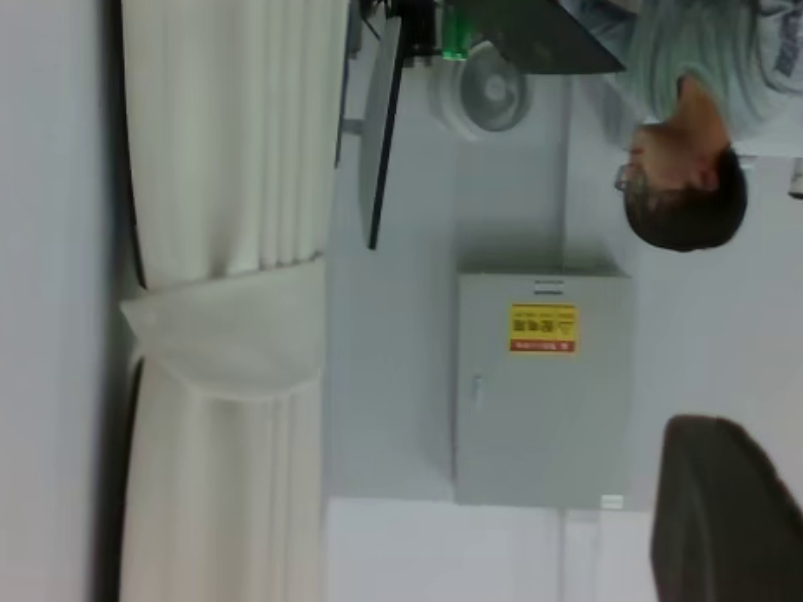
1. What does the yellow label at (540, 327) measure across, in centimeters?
approximately 22.9 centimeters
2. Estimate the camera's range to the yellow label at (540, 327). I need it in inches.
approximately 141.7 inches
